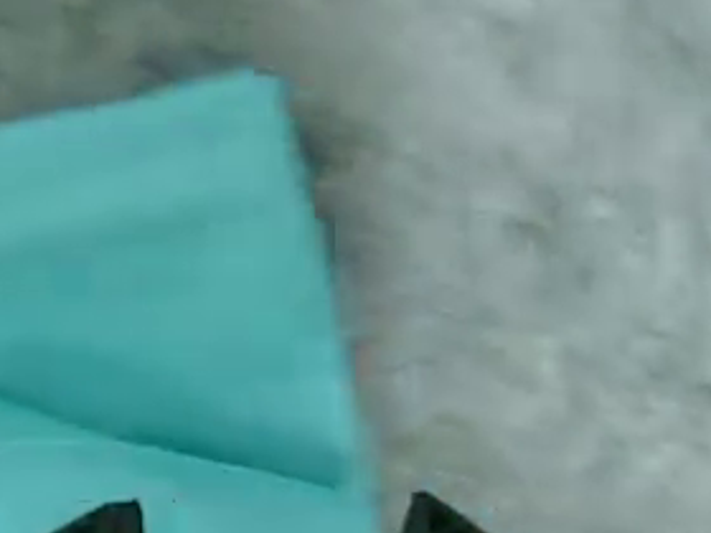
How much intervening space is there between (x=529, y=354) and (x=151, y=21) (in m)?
0.071

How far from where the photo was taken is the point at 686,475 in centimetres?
17.0

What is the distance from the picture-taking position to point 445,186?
0.164m

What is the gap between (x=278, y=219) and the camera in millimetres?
157

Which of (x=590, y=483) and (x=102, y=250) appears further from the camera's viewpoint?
(x=590, y=483)

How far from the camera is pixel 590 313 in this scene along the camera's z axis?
0.166m

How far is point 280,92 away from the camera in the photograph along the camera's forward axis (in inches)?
6.27

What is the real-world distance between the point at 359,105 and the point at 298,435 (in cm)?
4.7

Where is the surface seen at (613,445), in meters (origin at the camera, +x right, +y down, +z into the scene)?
(0.037, 0.026, 0.169)

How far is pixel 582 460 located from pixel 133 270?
0.070 m

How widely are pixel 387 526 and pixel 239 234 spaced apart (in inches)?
1.93

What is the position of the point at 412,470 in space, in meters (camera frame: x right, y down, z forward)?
(0.008, 0.030, 0.168)

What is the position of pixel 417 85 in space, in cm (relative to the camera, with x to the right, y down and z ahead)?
(0.8, -2.5, 16.2)

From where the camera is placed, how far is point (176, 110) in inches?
6.15

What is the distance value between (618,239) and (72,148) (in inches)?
3.00

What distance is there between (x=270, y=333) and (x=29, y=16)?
0.056 m

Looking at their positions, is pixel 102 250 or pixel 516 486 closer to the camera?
pixel 102 250

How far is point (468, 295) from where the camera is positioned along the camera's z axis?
16.5cm

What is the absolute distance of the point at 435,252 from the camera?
0.165 m

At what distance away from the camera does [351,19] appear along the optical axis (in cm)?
16.1
